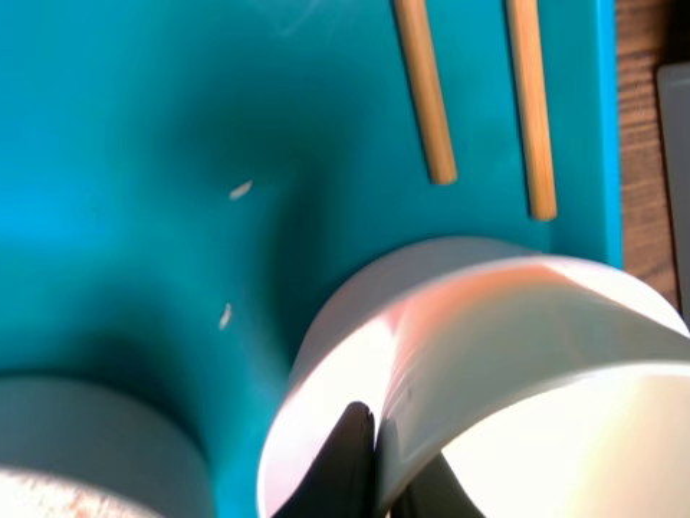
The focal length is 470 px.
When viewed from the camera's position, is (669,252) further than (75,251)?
Yes

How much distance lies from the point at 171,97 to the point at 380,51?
0.177 feet

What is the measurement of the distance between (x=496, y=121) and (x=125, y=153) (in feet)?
0.328

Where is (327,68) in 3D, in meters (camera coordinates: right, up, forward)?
(-0.004, 0.049, 0.121)

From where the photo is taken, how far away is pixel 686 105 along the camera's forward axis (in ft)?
0.413

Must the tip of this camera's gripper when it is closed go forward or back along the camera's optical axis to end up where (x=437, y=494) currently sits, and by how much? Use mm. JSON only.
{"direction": "back", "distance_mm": 36}

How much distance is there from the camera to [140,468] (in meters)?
0.128

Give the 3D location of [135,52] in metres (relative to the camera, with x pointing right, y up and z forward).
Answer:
(-0.050, 0.050, 0.116)

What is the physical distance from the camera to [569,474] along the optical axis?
0.380ft

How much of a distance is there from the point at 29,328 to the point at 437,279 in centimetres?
11.7

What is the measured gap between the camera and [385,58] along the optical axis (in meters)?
0.121

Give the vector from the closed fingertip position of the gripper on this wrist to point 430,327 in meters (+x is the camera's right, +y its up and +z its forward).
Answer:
(0.013, 0.018, 0.010)

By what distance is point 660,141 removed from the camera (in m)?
0.140

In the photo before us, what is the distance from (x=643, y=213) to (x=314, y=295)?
113mm

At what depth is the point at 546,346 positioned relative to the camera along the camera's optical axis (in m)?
0.077

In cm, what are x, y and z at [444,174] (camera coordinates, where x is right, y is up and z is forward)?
(2.8, 2.4, 13.0)

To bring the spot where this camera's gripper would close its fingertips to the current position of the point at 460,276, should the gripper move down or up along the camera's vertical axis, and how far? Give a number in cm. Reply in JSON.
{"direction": "up", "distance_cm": 3.0}

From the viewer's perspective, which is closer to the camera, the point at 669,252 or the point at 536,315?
the point at 536,315

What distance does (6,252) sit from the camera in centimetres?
13.1

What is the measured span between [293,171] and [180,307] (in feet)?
0.174

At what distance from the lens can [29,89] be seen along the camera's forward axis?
0.384 ft

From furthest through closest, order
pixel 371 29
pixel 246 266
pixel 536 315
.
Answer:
pixel 246 266, pixel 371 29, pixel 536 315

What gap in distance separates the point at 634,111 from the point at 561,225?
0.041 metres

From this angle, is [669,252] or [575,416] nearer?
[575,416]

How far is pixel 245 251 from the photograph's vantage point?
13.8 cm

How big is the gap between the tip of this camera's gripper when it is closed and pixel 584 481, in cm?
6.1

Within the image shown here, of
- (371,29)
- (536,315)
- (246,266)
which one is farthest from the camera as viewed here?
(246,266)
